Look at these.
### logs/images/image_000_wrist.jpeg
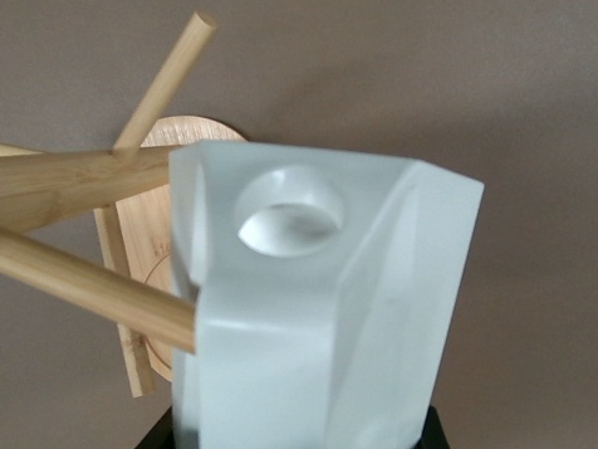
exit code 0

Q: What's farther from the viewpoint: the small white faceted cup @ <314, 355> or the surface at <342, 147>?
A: The surface at <342, 147>.
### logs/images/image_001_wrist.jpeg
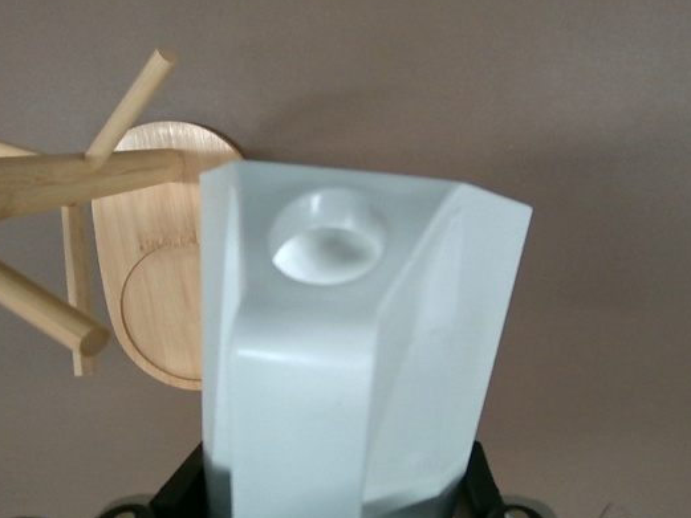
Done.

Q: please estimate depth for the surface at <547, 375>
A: 17.1 in.
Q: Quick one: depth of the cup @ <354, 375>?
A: 3.6 in.
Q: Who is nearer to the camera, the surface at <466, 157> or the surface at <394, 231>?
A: The surface at <394, 231>.
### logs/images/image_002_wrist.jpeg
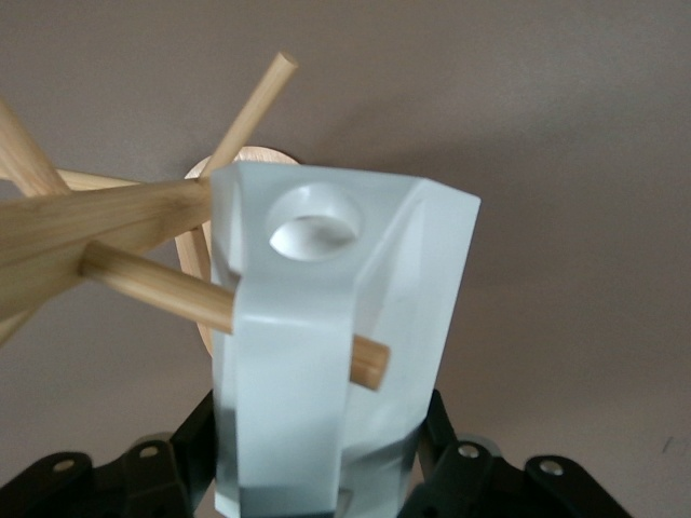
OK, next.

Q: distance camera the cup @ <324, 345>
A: 3.5 in.
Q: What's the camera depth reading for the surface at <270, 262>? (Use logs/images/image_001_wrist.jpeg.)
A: 4.0 in.
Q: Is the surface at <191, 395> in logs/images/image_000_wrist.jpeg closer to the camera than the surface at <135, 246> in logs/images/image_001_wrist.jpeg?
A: Yes.
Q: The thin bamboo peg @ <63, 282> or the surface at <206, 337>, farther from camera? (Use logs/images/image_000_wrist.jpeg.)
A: The thin bamboo peg @ <63, 282>.
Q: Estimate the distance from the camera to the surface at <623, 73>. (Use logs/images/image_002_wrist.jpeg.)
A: 13.5 in.
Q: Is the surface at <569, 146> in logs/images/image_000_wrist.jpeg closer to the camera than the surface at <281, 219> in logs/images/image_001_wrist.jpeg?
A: No.
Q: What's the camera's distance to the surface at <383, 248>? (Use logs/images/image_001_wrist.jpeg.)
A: 4.4 in.
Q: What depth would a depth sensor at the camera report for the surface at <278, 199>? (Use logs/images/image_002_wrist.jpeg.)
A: 4.3 in.
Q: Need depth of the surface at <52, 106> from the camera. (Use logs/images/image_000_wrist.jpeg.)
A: 14.4 in.
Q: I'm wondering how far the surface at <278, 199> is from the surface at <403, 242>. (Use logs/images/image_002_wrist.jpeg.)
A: 1.4 in.
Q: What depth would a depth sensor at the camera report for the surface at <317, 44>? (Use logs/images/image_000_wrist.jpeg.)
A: 13.9 in.
